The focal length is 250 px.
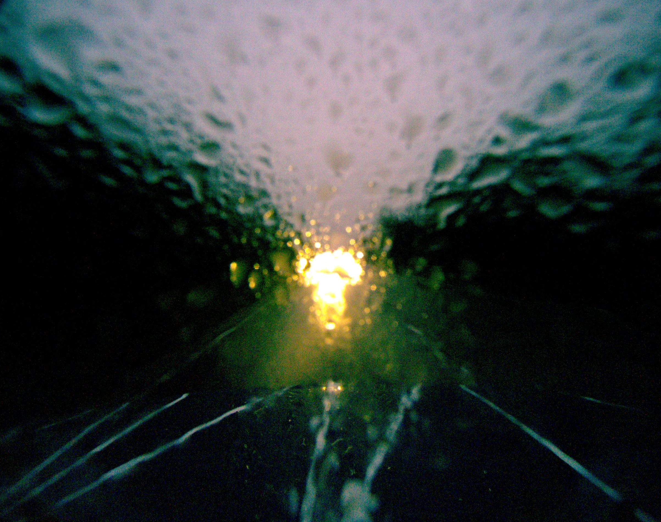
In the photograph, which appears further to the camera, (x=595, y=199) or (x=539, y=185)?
(x=539, y=185)

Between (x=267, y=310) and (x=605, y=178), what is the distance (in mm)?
13895

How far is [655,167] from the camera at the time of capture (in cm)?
816

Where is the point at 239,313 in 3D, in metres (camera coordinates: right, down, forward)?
(-2.90, 1.67, 7.96)

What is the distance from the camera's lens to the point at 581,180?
416 inches

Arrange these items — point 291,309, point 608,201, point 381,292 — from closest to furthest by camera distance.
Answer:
point 291,309 → point 381,292 → point 608,201

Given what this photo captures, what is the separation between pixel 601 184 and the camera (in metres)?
11.5

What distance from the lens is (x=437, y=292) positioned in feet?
33.9

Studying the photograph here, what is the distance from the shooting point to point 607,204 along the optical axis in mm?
11002

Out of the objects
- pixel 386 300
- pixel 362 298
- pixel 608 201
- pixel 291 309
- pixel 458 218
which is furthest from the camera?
pixel 458 218

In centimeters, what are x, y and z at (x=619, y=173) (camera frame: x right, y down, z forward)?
(1131, -343, 956)

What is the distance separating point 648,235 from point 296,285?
1498 centimetres

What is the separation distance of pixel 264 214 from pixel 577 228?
5852 centimetres

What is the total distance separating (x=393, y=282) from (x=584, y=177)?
31.8 ft

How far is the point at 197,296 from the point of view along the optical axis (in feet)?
56.2

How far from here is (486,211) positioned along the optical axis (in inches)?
658

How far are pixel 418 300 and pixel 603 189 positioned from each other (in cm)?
958

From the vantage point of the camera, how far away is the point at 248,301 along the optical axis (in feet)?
31.9

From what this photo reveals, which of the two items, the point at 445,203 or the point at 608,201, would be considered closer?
the point at 608,201

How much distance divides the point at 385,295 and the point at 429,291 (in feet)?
6.60

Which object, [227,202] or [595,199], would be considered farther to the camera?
[227,202]

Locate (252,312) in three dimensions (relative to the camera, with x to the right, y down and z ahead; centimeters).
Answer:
(-253, 164, 808)

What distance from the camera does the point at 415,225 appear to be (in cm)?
3304
